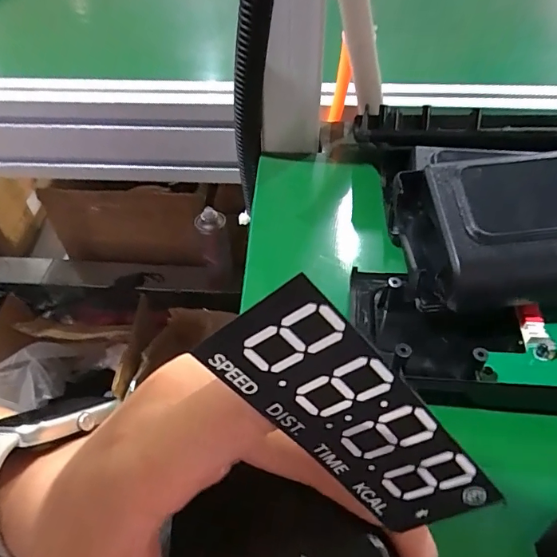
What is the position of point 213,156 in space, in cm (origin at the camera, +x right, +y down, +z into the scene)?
(-5.9, -11.1, 41.5)

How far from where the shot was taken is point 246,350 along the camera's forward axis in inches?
3.74

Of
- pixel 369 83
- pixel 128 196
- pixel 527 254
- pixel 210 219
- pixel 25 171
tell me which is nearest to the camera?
pixel 527 254

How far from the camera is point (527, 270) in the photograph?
7.51 inches

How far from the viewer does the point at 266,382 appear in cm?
10.0

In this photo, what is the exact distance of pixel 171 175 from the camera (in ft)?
1.435

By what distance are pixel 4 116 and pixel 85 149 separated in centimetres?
7.4

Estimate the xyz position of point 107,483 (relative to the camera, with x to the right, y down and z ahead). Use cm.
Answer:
(-4.3, 5.2, 11.5)

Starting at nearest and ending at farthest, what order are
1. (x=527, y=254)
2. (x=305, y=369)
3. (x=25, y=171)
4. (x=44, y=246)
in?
(x=305, y=369)
(x=527, y=254)
(x=25, y=171)
(x=44, y=246)

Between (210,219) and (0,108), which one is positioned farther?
(210,219)

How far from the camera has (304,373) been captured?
0.097m

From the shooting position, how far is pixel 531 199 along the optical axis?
0.641 ft

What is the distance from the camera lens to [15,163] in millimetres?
439

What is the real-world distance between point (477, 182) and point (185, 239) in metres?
0.949

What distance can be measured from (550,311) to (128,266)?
105.7cm

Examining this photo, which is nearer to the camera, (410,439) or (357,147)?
(410,439)

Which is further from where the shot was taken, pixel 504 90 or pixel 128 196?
pixel 128 196

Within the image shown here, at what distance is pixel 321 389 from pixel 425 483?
0.123ft

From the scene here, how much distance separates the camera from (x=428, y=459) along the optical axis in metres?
0.106

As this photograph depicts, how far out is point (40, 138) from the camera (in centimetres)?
41.4

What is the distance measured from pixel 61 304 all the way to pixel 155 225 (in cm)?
29.6

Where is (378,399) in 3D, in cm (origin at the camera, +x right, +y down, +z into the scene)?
(2.2, 2.6, 9.9)

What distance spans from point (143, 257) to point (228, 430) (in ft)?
3.551
